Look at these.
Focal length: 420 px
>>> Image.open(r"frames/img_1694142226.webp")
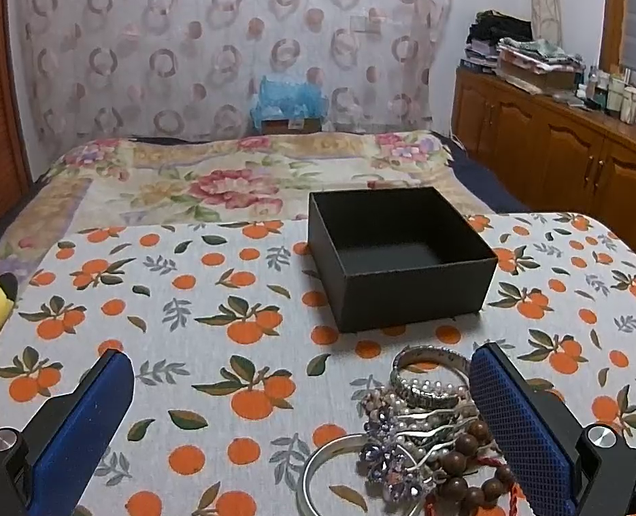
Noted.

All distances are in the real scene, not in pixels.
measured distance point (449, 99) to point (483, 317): 2.25m
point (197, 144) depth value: 1.43m
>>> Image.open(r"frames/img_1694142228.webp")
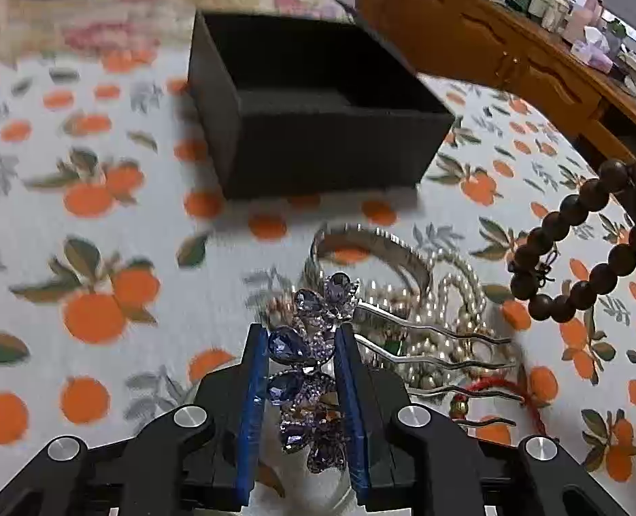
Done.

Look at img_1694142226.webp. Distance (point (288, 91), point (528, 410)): 2.16m
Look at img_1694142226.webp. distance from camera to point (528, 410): 0.08m
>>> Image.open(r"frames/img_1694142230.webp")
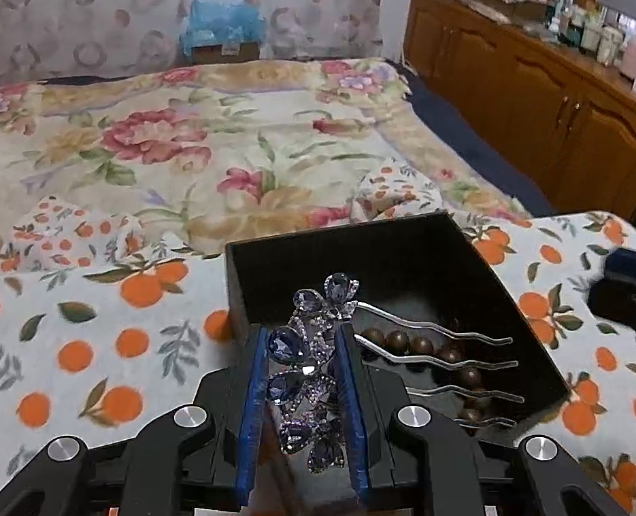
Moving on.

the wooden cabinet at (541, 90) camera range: 1.30m
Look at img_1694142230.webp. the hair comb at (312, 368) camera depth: 0.13m
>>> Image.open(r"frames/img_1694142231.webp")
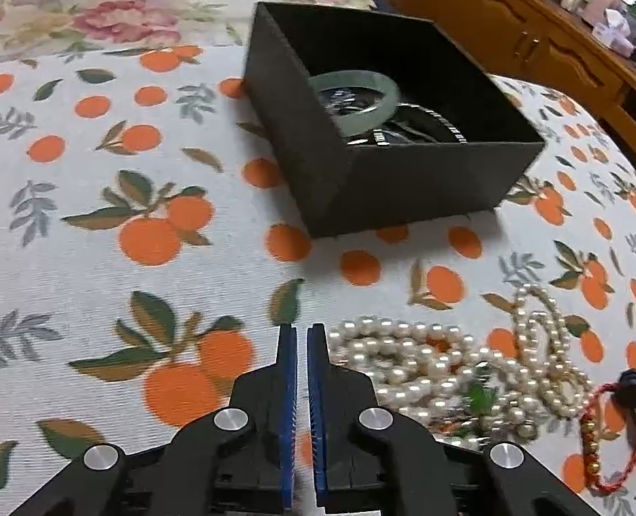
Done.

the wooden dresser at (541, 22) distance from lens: 1.16m
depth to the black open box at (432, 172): 0.18m
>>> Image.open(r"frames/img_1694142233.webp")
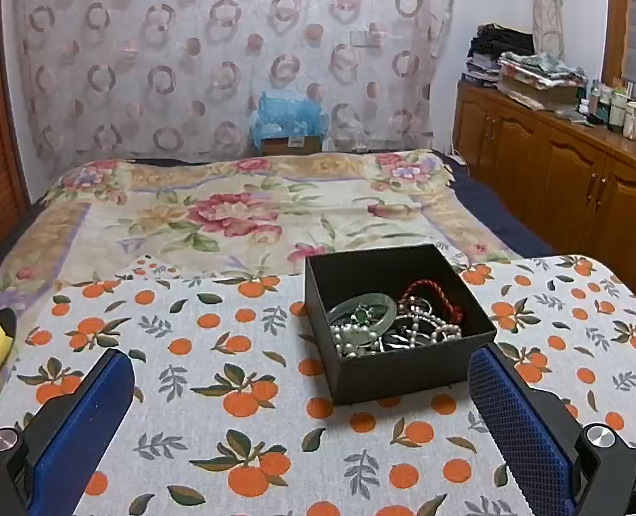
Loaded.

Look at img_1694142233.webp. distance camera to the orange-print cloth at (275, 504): 0.24m
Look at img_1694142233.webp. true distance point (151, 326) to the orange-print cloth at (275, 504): 0.21m
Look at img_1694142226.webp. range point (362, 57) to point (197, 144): 1.12m
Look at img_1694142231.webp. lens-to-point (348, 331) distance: 0.17m
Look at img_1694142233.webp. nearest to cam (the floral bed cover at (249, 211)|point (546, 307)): point (546, 307)
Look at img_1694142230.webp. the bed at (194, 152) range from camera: 0.87m
